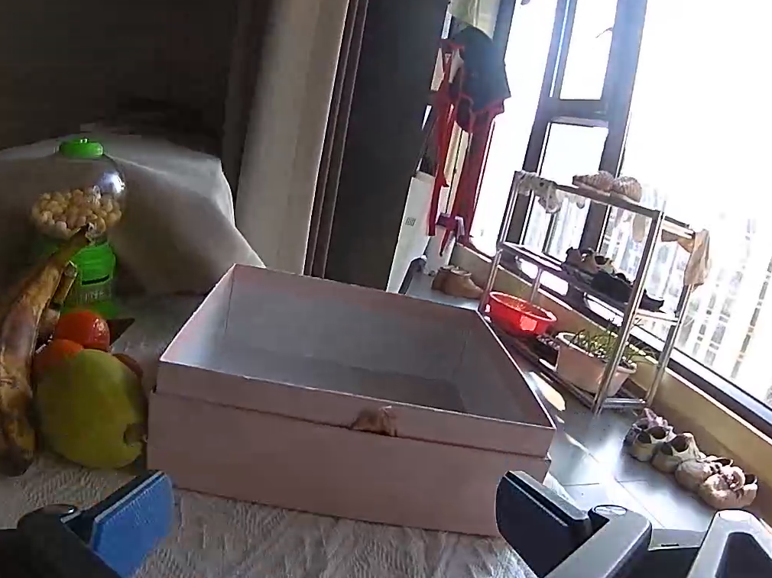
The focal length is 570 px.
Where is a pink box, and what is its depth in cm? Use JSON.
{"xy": [296, 392], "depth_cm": 25.1}
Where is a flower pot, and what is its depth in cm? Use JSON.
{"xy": [577, 367], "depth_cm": 197.0}
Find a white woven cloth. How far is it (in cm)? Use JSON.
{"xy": [238, 567], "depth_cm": 22.8}
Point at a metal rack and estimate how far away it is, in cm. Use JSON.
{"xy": [526, 185], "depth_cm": 235.5}
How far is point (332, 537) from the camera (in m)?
0.260
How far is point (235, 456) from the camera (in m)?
0.261
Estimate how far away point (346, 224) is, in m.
1.073
